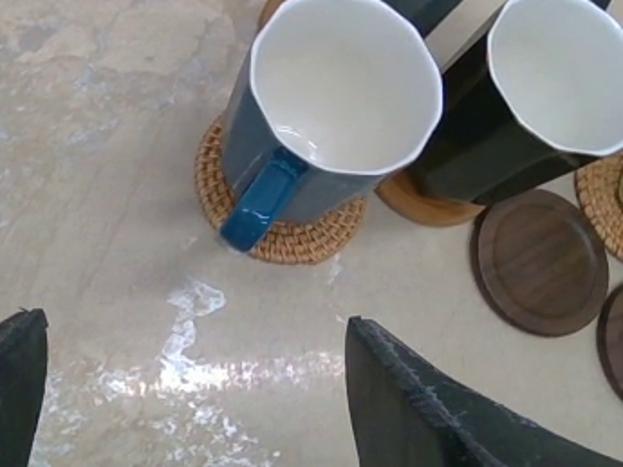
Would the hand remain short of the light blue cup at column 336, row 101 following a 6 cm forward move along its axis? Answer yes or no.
Yes.
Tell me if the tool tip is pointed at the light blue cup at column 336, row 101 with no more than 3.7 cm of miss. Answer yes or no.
No.
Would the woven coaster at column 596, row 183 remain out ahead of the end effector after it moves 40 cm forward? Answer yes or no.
No.
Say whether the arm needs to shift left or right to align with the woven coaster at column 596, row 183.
Right.
